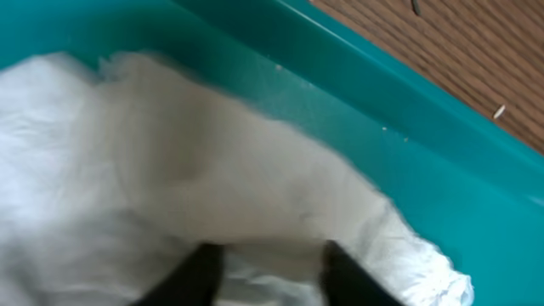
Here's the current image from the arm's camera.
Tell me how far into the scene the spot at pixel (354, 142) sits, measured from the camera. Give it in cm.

10.5 centimeters.

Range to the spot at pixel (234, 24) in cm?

Roughly 8.6 centimeters.

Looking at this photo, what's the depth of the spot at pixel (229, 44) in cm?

Estimated at 9.1 centimeters.

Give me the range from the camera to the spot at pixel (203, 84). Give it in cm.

Maybe 8.8 centimeters.

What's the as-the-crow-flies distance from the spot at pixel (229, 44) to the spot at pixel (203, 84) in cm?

About 1.6 centimeters.

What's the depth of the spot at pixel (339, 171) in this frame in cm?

Around 10.2 centimeters.

